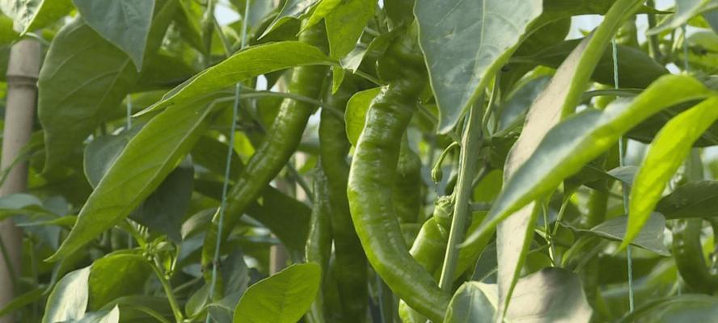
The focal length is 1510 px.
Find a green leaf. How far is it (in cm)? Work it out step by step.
Location: (516, 157)
Edge pixels: (501, 312), (586, 39)
Size in pixels = sqrt((586 - 501)^2 + (312 - 39)^2) = 286 px
Real size: about 13.2 cm
Distance = focal length * real size / size in pixels = 1510 * 13.2 / 286 = 69.7 cm
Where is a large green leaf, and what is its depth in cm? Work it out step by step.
Location: (584, 143)
Edge pixels: (466, 242), (691, 77)
Size in pixels = sqrt((691 - 466)^2 + (242 - 77)^2) = 279 px
Real size: about 11.5 cm
Distance = focal length * real size / size in pixels = 1510 * 11.5 / 279 = 62.2 cm
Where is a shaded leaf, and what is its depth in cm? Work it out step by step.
Location: (243, 69)
Edge pixels: (140, 112), (316, 48)
Size in pixels = sqrt((316 - 140)^2 + (112 - 48)^2) = 187 px
Real size: about 10.8 cm
Distance = focal length * real size / size in pixels = 1510 * 10.8 / 187 = 87.2 cm
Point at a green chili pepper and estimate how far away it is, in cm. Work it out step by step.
Location: (272, 143)
Edge pixels: (204, 266), (323, 27)
Size in pixels = sqrt((323 - 204)^2 + (266 - 27)^2) = 267 px
Real size: about 19.3 cm
Distance = focal length * real size / size in pixels = 1510 * 19.3 / 267 = 109.1 cm
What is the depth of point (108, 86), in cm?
116.0
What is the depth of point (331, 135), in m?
1.060
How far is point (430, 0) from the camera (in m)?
0.722
